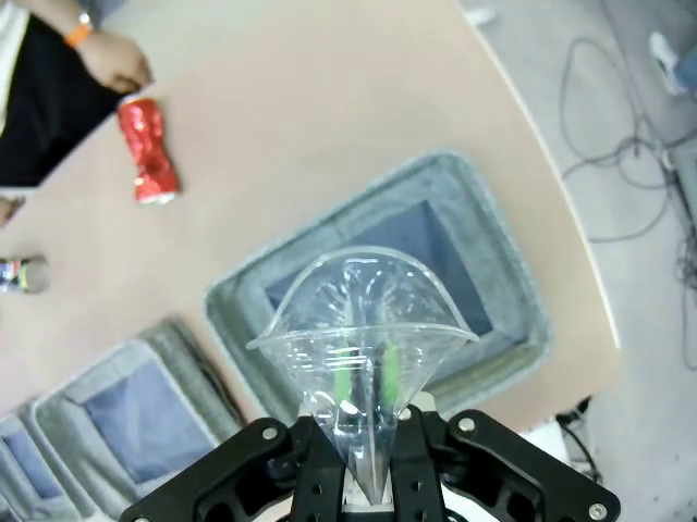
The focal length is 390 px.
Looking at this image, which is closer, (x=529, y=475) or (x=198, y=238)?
(x=529, y=475)

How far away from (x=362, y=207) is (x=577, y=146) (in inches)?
47.11

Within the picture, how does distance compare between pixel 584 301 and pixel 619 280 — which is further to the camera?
pixel 619 280

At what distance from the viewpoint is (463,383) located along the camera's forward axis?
390mm

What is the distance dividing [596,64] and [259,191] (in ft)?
4.678

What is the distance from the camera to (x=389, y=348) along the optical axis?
0.127m

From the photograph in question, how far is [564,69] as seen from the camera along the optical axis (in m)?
1.166

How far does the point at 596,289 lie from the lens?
40.1 cm

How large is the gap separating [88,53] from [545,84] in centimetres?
135.9

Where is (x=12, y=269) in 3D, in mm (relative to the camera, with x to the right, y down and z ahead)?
(-493, -1, 445)

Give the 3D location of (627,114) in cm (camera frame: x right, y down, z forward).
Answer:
(105.9, -58.3, 115.2)

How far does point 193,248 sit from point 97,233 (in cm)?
15.7

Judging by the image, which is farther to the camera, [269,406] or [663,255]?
[663,255]

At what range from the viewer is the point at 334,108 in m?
0.414

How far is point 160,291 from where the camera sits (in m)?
0.464

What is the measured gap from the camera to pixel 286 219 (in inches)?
17.11

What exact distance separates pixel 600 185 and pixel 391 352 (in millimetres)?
1443

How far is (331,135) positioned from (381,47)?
0.390 feet

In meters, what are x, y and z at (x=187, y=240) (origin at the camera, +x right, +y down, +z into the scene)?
(-0.187, -0.035, 0.452)

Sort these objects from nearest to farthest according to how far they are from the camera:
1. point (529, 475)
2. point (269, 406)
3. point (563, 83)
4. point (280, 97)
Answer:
1. point (529, 475)
2. point (269, 406)
3. point (280, 97)
4. point (563, 83)

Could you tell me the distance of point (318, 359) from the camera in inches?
4.96

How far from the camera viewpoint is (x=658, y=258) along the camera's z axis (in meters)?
1.199

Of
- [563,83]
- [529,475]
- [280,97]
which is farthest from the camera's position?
[563,83]
